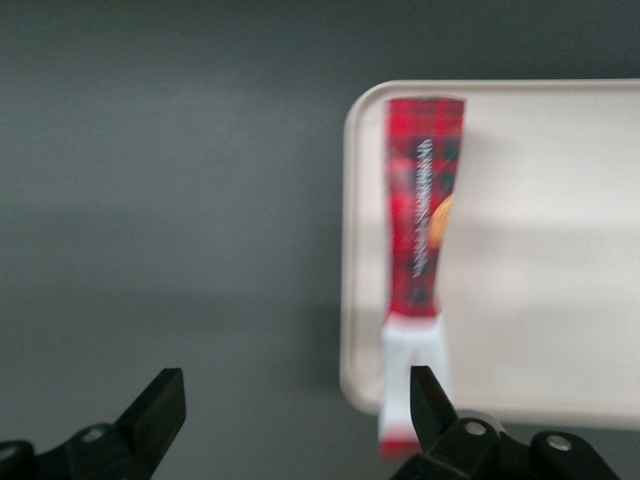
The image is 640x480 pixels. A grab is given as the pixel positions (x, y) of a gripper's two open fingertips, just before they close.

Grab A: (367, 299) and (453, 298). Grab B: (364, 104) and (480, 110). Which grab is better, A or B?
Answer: A

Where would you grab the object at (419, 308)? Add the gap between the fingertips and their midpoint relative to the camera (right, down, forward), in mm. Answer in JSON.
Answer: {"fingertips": [[372, 281], [446, 281]], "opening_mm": 56, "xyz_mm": [66, 28, 297]}

